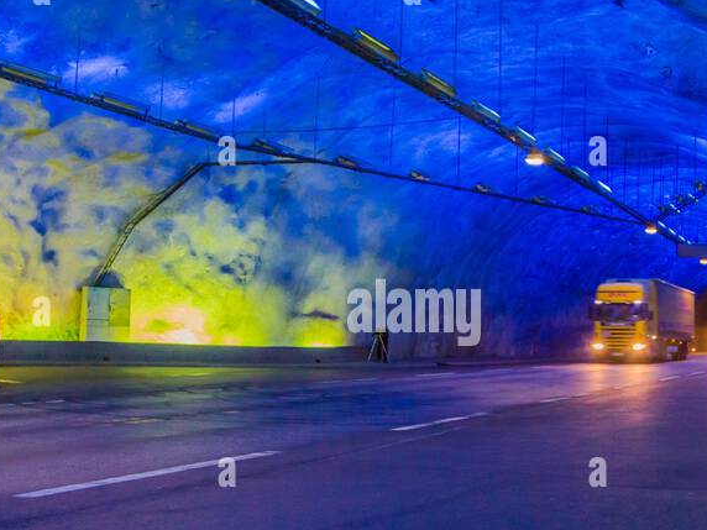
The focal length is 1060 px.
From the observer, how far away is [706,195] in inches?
1734

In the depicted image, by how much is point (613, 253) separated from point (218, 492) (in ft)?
187

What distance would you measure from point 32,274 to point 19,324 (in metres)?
1.59

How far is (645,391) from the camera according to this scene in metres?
23.4

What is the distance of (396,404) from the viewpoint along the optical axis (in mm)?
18426

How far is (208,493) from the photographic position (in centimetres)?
807

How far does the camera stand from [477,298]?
170 ft

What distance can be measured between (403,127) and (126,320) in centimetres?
1103

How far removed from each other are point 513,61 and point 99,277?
49.4 ft

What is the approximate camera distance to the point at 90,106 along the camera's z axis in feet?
94.2

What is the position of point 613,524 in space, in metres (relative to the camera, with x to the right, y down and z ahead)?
(1.78, 1.77, 6.99)

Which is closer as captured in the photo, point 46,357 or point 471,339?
point 46,357

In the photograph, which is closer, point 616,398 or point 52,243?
point 616,398

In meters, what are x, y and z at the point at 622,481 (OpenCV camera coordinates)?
(2.38, 1.91, 9.07)

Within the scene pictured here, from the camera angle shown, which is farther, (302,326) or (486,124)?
(302,326)

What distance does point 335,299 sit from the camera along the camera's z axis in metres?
41.7

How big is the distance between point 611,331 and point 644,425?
35634mm

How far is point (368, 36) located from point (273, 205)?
53.9ft

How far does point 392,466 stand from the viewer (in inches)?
389

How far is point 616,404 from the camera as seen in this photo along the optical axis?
62.2 feet

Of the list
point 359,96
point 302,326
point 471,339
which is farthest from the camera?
point 471,339

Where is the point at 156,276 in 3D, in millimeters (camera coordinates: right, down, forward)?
(-6654, 437, 36398)

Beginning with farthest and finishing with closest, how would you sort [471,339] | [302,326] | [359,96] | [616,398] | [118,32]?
[471,339], [302,326], [359,96], [118,32], [616,398]
